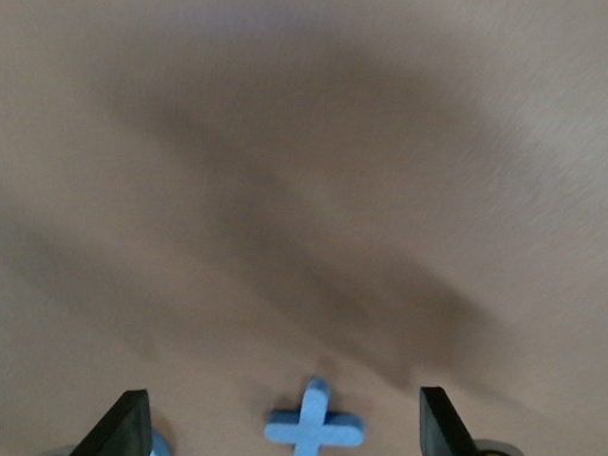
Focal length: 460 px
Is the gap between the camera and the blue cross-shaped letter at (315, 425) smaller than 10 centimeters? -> no
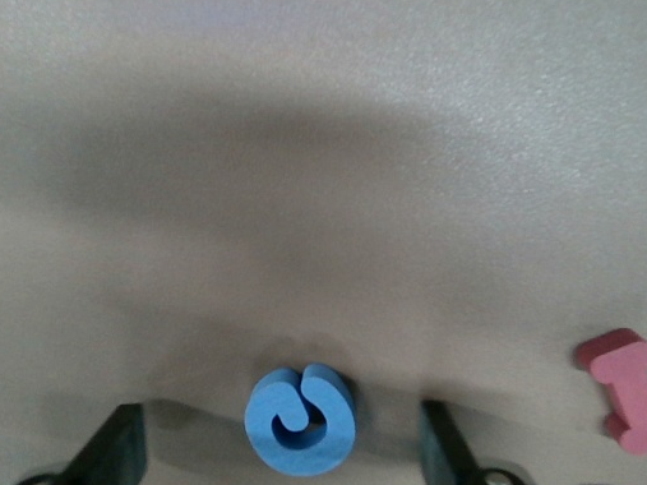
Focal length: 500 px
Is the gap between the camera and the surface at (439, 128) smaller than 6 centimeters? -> no
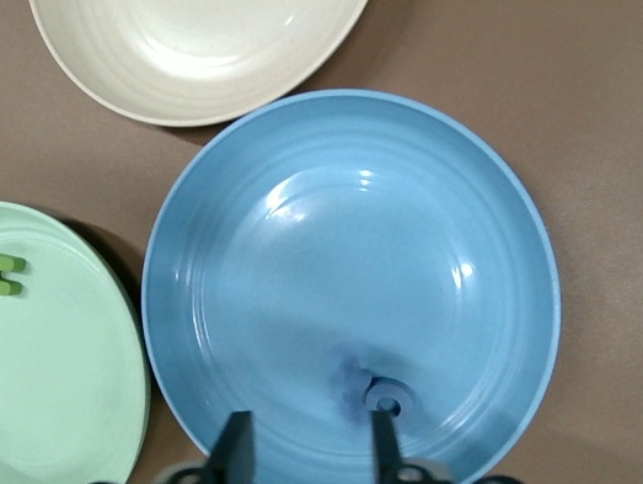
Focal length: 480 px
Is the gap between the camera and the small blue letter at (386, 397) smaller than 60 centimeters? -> yes
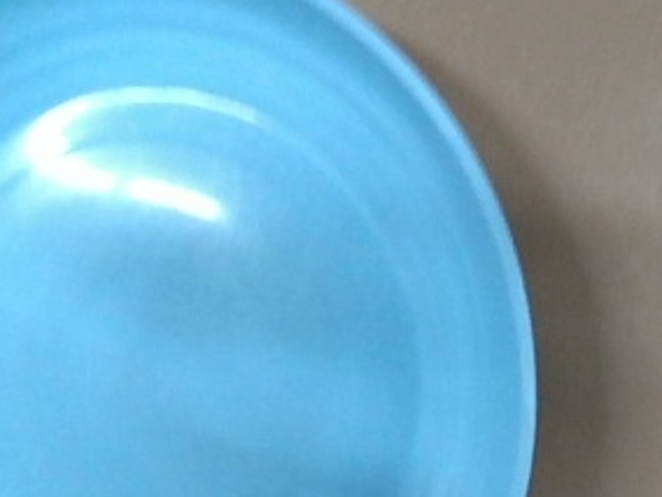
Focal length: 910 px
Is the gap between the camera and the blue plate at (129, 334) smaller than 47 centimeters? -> yes
